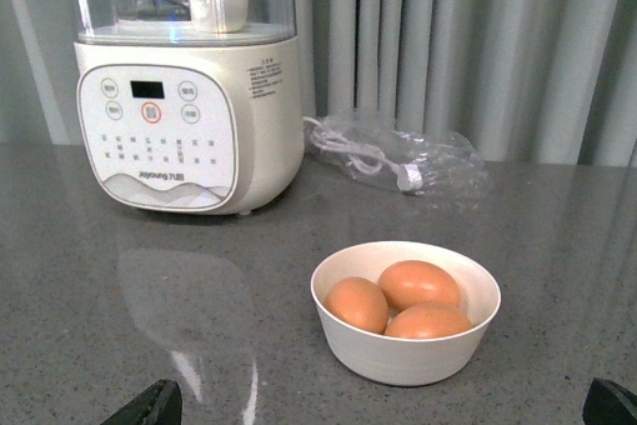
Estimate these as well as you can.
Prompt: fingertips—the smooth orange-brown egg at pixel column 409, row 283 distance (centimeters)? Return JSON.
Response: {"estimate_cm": 23.8}

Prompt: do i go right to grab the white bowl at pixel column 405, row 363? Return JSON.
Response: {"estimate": true}

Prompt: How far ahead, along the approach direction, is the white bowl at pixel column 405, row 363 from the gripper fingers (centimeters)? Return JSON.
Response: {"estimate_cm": 14.4}

